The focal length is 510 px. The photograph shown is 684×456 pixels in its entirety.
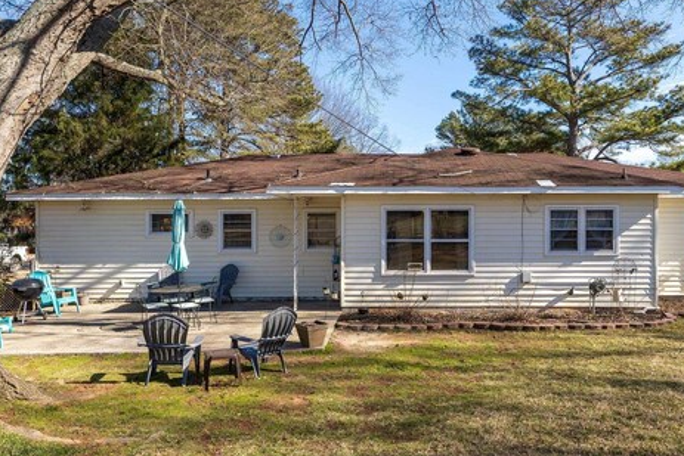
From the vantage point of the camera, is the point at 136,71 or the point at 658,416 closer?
the point at 658,416

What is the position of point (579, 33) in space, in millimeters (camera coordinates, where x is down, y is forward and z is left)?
(-8447, 21438, -10337)

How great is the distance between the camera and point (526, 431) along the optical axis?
4.49 metres

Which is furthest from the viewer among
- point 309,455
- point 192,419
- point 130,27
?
point 130,27

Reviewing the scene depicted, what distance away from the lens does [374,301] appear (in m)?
10.9

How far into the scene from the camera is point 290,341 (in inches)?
339

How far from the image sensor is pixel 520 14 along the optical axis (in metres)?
22.7

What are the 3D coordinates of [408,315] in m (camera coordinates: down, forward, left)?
(1.77, 10.13, -1.36)

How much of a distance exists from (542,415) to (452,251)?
6197mm

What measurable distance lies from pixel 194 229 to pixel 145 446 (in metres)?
9.13

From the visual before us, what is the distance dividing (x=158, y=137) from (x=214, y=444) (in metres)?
17.2

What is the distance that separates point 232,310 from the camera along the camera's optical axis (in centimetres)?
1174

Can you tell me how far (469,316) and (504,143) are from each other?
50.5 ft

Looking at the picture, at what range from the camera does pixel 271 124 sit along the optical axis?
24.1 metres

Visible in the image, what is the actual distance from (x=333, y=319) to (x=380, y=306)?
1.11 meters

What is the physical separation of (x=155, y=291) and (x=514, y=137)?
18.6 metres

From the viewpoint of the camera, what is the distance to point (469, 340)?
854cm

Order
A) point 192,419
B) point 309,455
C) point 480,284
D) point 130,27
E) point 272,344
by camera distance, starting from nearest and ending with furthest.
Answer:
1. point 309,455
2. point 192,419
3. point 272,344
4. point 480,284
5. point 130,27

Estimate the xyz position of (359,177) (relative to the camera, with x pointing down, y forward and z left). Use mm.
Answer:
(-1114, 11455, -430)

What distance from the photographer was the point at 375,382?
6.22m

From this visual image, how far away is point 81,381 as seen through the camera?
6.64 meters

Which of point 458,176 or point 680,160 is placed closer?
point 458,176

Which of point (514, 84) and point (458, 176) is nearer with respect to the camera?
point (458, 176)
